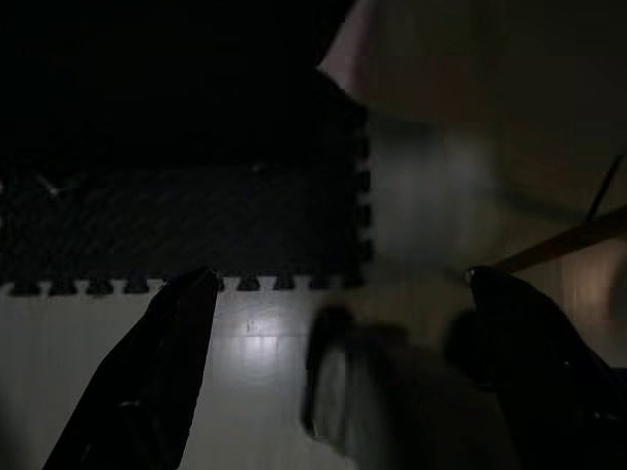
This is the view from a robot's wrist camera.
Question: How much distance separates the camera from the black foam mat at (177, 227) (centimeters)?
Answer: 64.3 cm.

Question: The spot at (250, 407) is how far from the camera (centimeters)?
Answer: 65.1 cm.

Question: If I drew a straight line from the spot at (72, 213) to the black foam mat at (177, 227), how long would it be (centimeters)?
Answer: 15.7 cm.

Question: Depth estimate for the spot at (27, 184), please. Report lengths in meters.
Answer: 0.638 m.

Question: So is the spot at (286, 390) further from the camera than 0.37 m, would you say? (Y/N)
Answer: Y.

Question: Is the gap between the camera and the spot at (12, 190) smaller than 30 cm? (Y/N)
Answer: N.

